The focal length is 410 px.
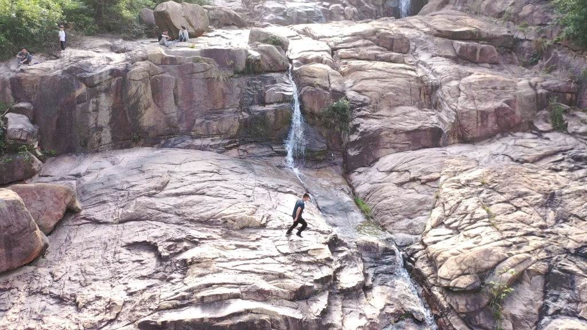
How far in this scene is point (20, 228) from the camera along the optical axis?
1075 centimetres

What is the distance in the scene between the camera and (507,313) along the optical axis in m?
10.7

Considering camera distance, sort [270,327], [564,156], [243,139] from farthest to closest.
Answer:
1. [243,139]
2. [564,156]
3. [270,327]

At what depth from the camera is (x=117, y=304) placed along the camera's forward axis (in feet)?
32.0

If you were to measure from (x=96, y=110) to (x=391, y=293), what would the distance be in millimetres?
13433

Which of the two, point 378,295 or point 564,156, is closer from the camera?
point 378,295

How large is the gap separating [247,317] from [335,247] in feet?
12.9

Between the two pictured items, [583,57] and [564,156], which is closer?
[564,156]

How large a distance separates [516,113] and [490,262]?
30.3 feet

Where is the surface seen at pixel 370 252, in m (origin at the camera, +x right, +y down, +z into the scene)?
(2.45, 2.82, 13.02)

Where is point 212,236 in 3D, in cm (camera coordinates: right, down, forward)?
(-236, 208, 1183)

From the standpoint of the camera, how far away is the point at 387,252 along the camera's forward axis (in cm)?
1311

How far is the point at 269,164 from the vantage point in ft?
57.2

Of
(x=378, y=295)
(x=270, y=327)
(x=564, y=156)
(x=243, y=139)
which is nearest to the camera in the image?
(x=270, y=327)

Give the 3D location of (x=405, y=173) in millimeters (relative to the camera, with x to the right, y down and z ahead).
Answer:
(4478, 332, 16234)

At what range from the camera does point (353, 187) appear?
1712 centimetres

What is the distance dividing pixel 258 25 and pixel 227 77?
1048 cm

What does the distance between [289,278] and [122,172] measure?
7.87 m

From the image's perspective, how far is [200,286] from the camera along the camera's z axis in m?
9.95

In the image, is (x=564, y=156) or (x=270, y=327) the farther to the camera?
(x=564, y=156)

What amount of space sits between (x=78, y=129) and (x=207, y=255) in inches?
368

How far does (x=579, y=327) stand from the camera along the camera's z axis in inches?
392

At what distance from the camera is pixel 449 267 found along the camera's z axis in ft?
37.9
